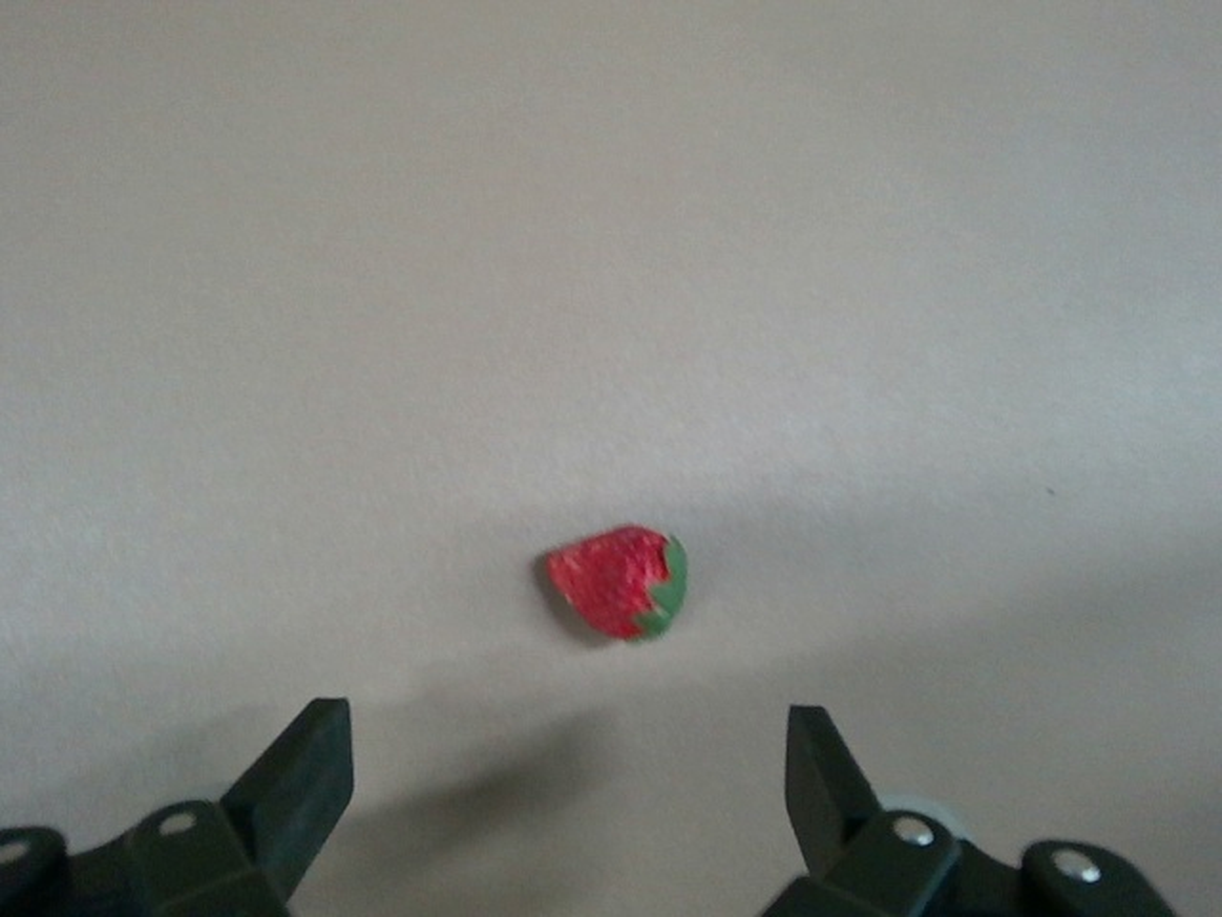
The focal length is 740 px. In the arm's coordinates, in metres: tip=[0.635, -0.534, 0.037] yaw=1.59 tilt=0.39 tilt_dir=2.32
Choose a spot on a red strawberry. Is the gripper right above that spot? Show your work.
Red strawberry: at (621, 577)
Where the gripper would land: (537, 720)
Offset right in the image ≈ 0.017 m
Offset up in the image ≈ 0.038 m
Image right, in the arm's axes = (cos(yaw), sin(yaw)) = (cos(1.59), sin(1.59)) = (-0.019, 1.000)
Image up, in the arm's axes = (-sin(yaw), cos(yaw)) = (-1.000, -0.019)
Move = offset right × image right + offset up × image up = 0.017 × (-0.019, 1.000) + 0.038 × (-1.000, -0.019) = (-0.038, 0.016) m
Goal = tip + move = (0.635, -0.534) + (-0.038, 0.016) = (0.597, -0.518) m
Distance to move = √((-0.038)² + 0.016²) = 0.041 m
Lined up (within 0.02 m)? 0.041 ≥ 0.02, so no
